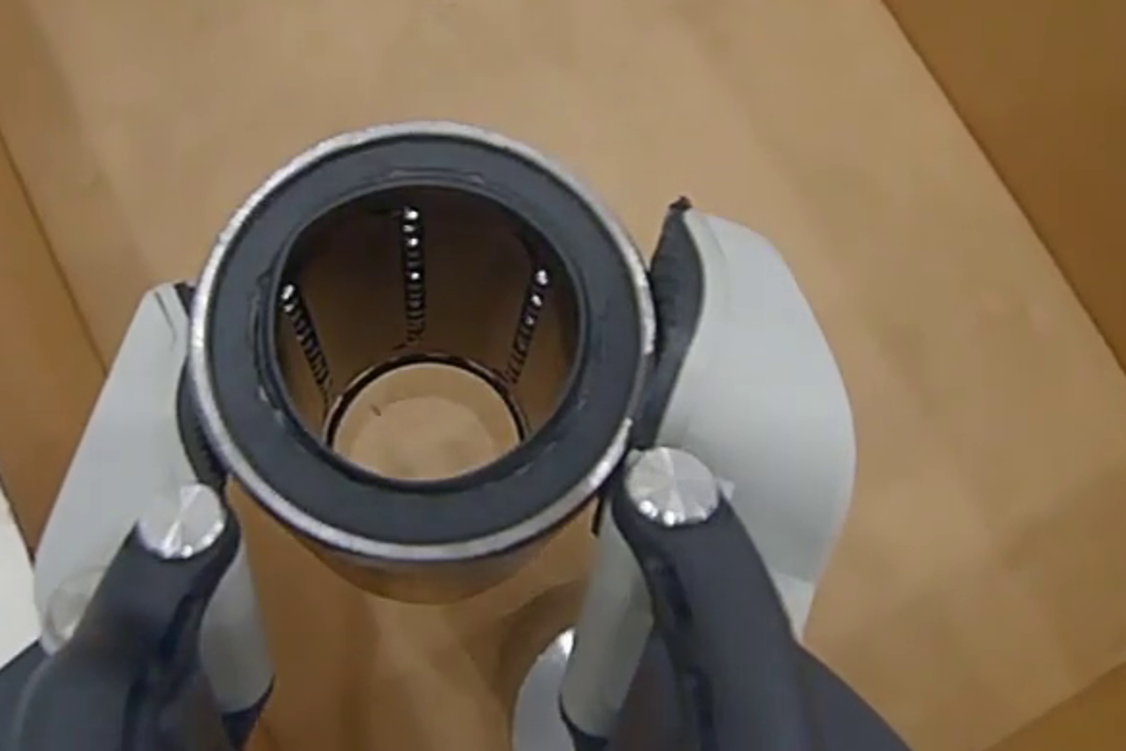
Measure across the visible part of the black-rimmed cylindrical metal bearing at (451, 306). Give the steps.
Actual size ≈ 5.1 cm
Opposite edges: (285, 524), (557, 169)
Apparent size = √((557 − 285)² + (524 − 169)²) = 447 px
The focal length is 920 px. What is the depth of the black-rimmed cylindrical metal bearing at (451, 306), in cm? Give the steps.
Depth = focal length × actual size / apparent size = 920 × 5.1 / 447 = 10.5 cm
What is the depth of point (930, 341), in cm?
19.7
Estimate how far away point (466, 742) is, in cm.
18.4
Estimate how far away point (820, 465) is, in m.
0.10
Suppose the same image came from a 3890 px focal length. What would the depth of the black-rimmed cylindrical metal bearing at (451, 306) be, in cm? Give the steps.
Depth = focal length × actual size / apparent size = 3890 × 5.1 / 447 = 44.4 cm
